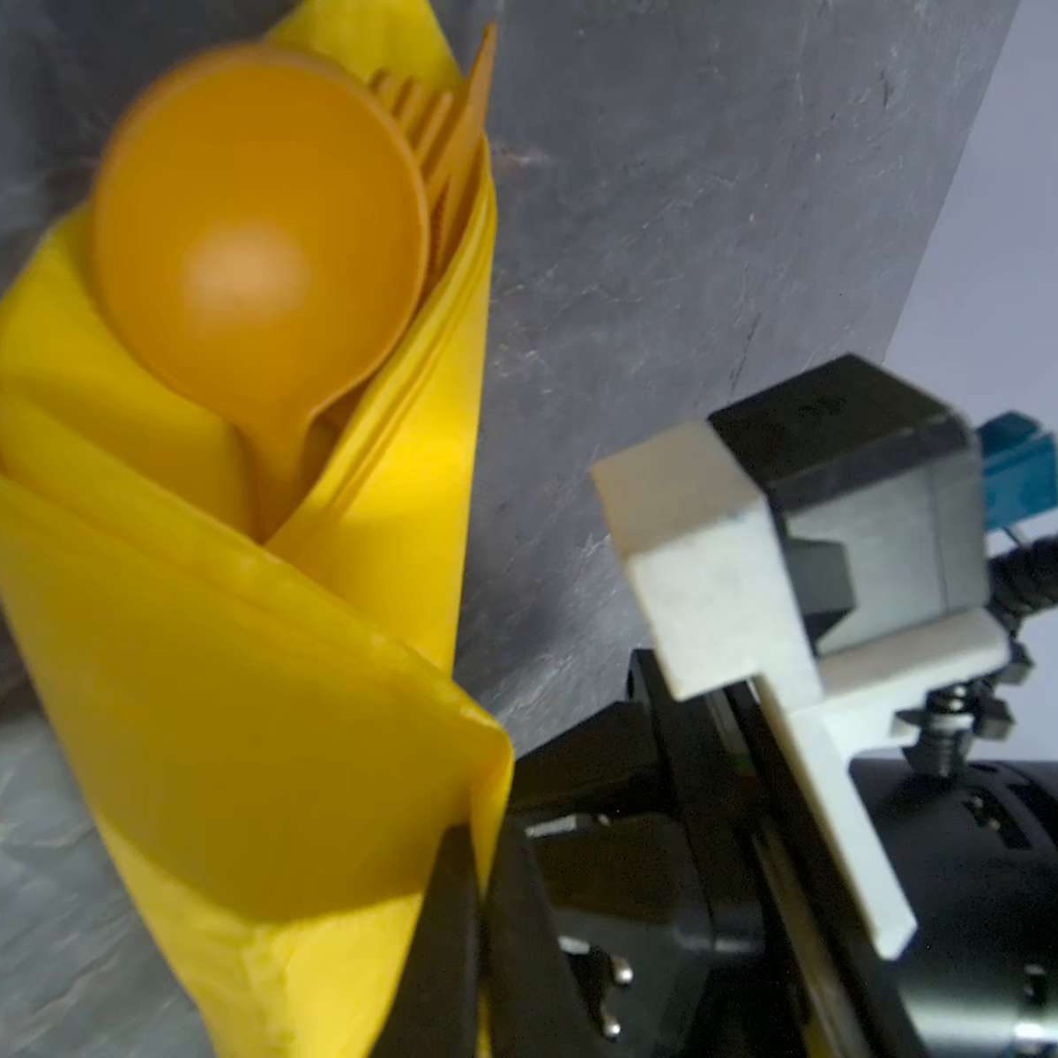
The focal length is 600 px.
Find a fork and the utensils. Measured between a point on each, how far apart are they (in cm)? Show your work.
Fork: at (429, 120), depth ≈ 8.4 cm
Utensils: at (290, 384), depth ≈ 8.2 cm
Gap across the image ≈ 4.0 cm
Depth gap = 8.4 − 8.2 = 0.2 cm
Straight-line distance = √(gap across the image² + depth gap²) = √(4.0² + 0.2²) = 4.0 cm
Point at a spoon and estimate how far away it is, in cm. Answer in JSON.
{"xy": [255, 248], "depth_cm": 7.2}
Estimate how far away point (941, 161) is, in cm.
39.5
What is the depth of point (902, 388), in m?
0.081
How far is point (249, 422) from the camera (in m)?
0.084
